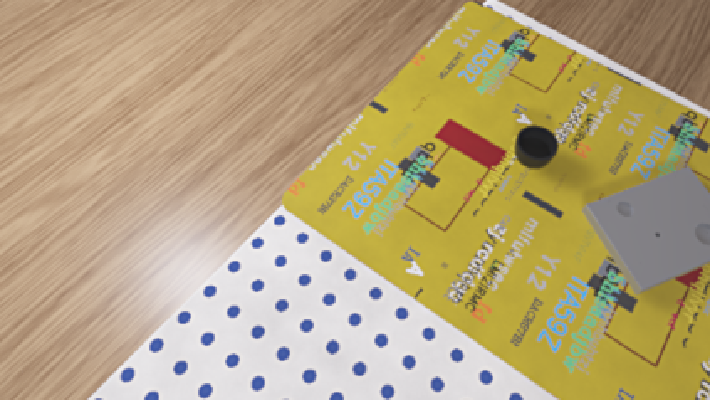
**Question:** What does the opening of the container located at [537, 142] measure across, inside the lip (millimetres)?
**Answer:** 35

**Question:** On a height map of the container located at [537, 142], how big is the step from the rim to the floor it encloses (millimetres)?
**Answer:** 15

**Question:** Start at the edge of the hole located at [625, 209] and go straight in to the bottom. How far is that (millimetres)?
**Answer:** 4

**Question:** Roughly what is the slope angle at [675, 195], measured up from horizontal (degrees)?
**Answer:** 0

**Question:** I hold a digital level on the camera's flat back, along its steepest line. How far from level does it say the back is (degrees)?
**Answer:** 28

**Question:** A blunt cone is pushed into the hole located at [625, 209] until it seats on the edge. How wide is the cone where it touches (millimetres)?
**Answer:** 15

